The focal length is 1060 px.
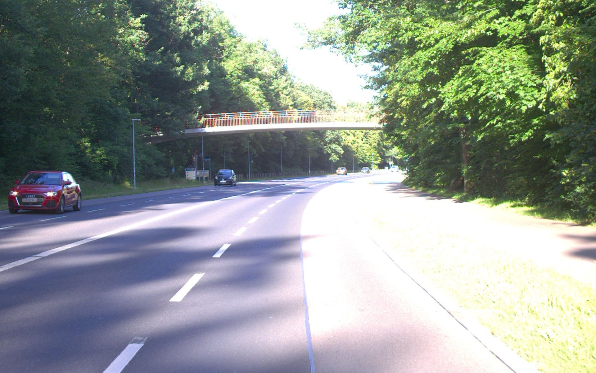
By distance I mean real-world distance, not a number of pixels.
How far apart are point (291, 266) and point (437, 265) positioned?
2325 millimetres

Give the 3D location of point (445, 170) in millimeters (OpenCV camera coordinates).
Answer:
(9170, -751, 65191)

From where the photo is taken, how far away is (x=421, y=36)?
3571 cm

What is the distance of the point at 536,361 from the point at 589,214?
20.6 m

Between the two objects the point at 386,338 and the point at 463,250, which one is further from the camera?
the point at 463,250

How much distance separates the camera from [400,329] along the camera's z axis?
10.4 meters

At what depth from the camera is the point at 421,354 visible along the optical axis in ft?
29.6

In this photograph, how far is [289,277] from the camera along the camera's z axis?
15089 millimetres

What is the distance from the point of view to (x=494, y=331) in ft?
33.8

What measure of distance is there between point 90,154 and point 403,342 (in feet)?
234

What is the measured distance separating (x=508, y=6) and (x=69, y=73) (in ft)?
97.7

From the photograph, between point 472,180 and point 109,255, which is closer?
point 109,255

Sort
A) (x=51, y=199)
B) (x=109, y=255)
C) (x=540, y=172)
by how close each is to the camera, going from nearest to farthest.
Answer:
1. (x=109, y=255)
2. (x=51, y=199)
3. (x=540, y=172)

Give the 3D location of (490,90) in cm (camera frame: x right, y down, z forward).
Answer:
(598, -280, 3271)

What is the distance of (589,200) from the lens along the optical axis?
2554 cm

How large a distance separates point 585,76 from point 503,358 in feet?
59.9

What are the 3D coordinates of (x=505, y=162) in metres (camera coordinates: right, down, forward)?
(9.06, -0.86, 45.88)

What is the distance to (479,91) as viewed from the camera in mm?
33251

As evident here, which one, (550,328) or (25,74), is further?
(25,74)

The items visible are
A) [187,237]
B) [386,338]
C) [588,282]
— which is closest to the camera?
[386,338]

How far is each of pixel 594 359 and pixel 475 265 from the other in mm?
7531

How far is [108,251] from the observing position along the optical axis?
19.0m

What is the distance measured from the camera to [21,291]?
12.9 m
